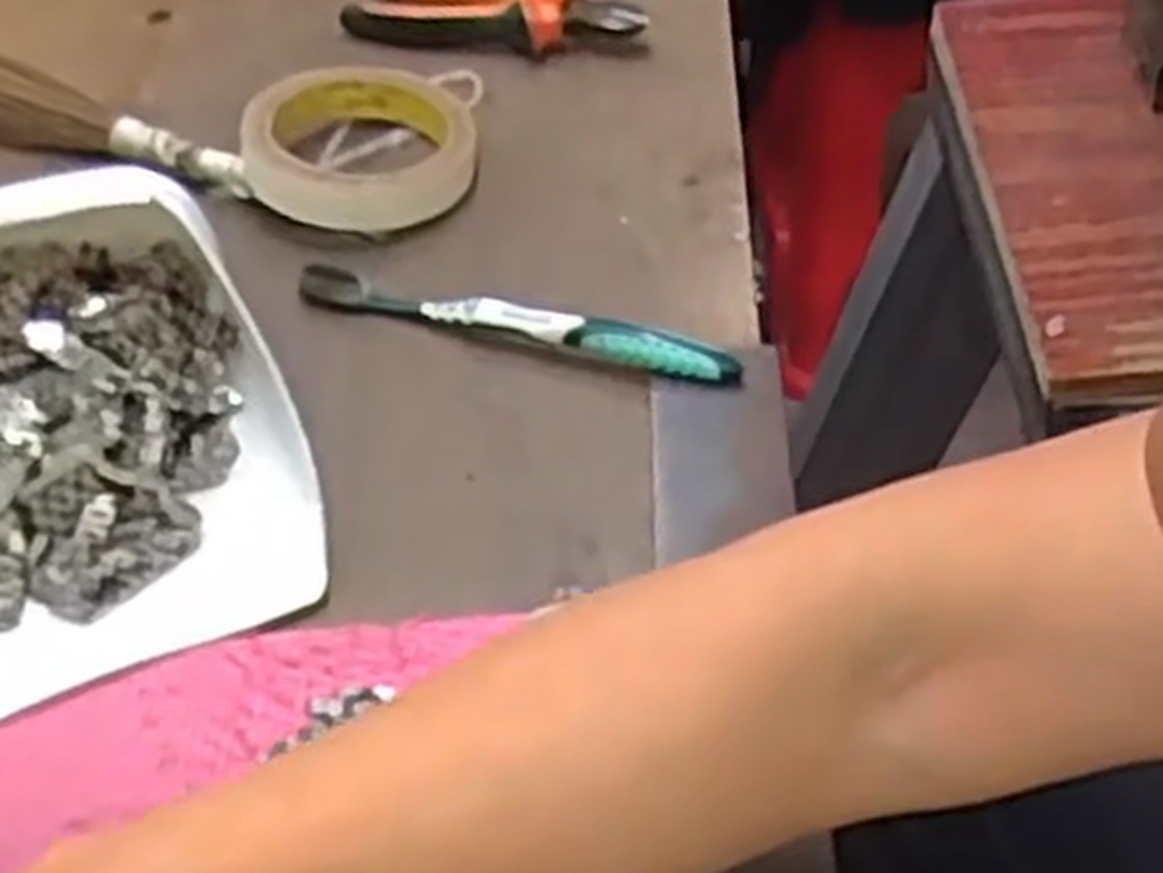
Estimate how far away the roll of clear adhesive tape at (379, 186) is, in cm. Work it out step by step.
Opposite edges: (238, 150), (478, 150)
Real span across the view ≈ 10.6 cm
Apparent span = 478 − 238 = 240 px
Focal length ≈ 1540 px
Distance = focal length × real span / apparent span = 1540 × 10.6 / 240 = 68.0 cm
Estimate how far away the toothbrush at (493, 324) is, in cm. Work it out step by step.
Opposite edges: (299, 279), (743, 369)
Real span across the view ≈ 17.6 cm
Apparent span = √((743 − 299)² + (369 − 279)²) = 453 px
Distance = focal length × real span / apparent span = 1540 × 17.6 / 453 = 59.8 cm
